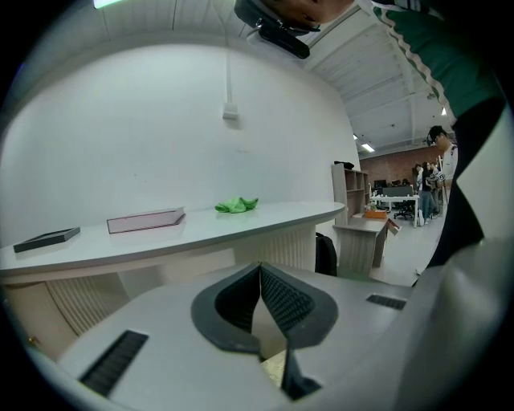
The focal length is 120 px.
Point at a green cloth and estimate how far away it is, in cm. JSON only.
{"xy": [236, 205], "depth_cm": 33.3}
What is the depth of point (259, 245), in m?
0.27
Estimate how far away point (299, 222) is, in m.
0.19
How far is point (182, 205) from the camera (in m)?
0.53
